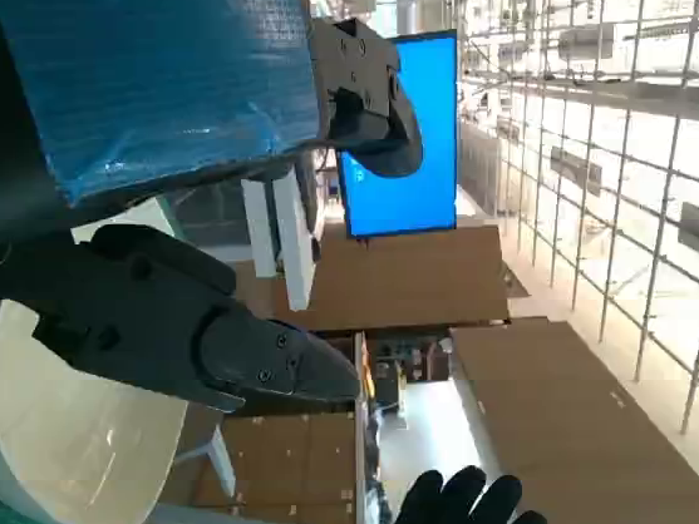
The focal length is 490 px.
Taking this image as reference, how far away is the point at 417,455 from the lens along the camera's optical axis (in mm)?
2687

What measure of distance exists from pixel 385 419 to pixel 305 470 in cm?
76.0

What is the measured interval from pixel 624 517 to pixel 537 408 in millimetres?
676

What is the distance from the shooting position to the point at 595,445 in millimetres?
2473

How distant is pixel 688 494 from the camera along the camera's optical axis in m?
2.229

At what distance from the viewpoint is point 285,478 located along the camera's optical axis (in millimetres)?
2234

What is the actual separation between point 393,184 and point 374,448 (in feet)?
5.589

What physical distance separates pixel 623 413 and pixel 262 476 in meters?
1.925

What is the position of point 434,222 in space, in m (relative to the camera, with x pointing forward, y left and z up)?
(1.433, -0.246, 0.114)

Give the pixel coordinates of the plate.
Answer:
(54,441)

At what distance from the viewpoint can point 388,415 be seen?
2931mm

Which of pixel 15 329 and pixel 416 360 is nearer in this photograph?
pixel 15 329

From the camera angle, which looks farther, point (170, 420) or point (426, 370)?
point (426, 370)

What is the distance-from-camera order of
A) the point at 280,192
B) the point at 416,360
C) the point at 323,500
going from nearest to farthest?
the point at 280,192, the point at 323,500, the point at 416,360

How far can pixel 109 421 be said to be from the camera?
1.240 feet

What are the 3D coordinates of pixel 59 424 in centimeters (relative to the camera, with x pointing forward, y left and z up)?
(32.3, 19.5, -11.0)

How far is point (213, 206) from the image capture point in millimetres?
1406

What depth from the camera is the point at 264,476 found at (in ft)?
7.352
